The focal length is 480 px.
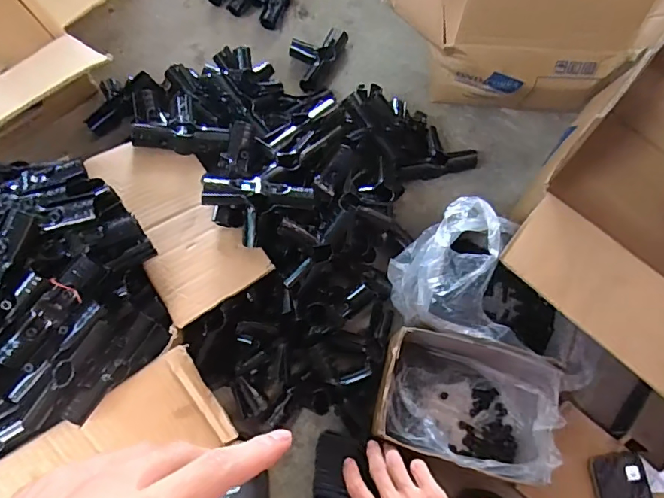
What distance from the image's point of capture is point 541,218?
24.56 inches

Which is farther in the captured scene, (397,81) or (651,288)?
(397,81)

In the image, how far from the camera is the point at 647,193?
817mm

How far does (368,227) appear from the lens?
644 millimetres

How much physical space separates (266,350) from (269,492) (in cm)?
18.5

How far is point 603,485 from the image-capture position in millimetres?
640

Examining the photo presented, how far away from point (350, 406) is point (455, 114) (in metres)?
0.541

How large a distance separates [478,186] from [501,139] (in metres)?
0.109

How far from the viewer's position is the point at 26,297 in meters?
0.466

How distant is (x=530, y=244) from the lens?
0.606 m

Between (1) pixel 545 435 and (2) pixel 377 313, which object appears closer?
(1) pixel 545 435

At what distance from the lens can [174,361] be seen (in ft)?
1.782

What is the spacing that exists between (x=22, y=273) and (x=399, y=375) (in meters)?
0.451

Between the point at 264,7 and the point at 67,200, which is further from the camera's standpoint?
the point at 264,7

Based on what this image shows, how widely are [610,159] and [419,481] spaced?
2.122ft

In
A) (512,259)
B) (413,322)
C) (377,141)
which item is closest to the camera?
(512,259)

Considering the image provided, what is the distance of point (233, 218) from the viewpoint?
599mm

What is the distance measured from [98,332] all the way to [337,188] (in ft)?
1.081

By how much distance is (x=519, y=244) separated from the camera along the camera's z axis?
0.604 metres

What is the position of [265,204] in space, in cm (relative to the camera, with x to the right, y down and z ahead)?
(-8.1, -5.3, 57.7)

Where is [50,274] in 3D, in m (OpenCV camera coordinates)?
(-0.285, 0.026, 0.475)

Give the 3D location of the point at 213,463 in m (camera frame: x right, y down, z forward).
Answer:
(-0.054, 0.097, 0.215)

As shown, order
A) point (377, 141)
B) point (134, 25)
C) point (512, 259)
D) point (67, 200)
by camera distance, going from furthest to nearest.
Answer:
point (134, 25), point (377, 141), point (512, 259), point (67, 200)
